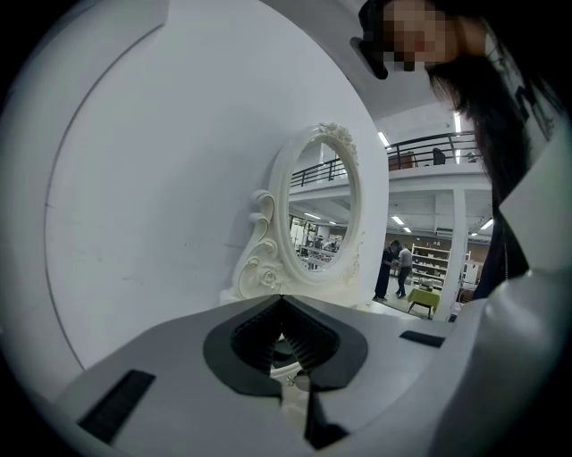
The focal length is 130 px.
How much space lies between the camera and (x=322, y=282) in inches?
19.55

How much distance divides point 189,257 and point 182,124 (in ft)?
1.21

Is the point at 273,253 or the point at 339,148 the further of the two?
the point at 339,148

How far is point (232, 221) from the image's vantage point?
1.201ft

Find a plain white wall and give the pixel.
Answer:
[161,178]

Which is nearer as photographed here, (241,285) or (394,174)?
(241,285)

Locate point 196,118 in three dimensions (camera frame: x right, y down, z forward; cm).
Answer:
(-25.0, -31.2, 27.8)

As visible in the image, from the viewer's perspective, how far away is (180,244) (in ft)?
0.97

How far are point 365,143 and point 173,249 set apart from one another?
3.790 ft

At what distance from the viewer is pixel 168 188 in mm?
270

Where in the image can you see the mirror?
(322, 228)

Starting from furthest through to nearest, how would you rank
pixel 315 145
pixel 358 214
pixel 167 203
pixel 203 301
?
1. pixel 358 214
2. pixel 315 145
3. pixel 203 301
4. pixel 167 203

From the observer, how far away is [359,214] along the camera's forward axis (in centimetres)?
62.8

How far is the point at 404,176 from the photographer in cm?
210.2

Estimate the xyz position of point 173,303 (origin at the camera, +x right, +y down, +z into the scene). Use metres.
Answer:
(-0.307, 0.211, 0.282)

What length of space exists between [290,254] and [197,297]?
30.5 cm

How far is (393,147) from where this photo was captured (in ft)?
8.31

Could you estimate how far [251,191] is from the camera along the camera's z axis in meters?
0.39

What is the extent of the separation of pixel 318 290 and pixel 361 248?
40.1cm
